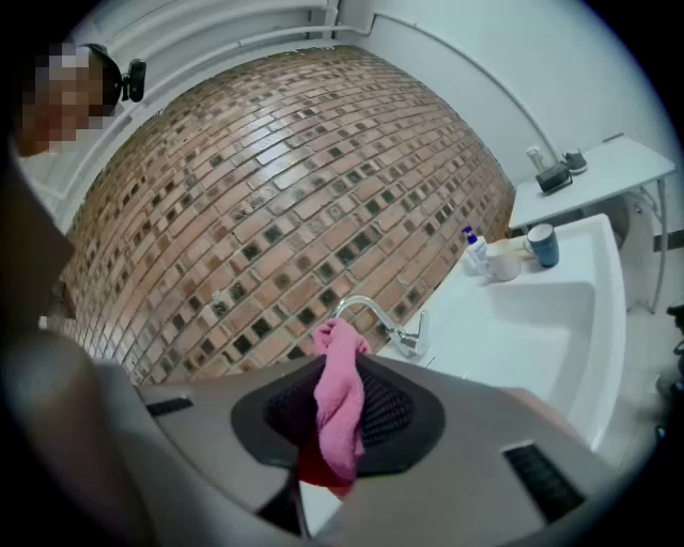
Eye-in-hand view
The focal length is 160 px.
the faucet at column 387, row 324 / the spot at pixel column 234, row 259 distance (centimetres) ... 45.7
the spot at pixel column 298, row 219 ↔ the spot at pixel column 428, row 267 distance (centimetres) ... 45.4
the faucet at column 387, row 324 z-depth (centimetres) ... 40.4
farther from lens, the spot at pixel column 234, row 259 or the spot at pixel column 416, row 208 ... spot at pixel column 416, row 208
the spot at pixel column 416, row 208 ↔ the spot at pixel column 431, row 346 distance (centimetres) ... 45.9
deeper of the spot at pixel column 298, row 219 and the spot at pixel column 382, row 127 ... spot at pixel column 382, row 127
